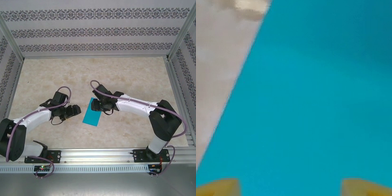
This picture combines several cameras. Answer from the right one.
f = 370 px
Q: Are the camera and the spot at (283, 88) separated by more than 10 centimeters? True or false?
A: True
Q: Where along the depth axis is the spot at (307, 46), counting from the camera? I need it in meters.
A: 0.163 meters
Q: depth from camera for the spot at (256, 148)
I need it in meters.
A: 0.182 meters
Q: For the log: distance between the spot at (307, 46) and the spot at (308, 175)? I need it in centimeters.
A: 5.9 centimeters
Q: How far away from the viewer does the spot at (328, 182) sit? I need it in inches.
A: 6.8 inches
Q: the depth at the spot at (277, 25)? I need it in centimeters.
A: 16.6 centimeters
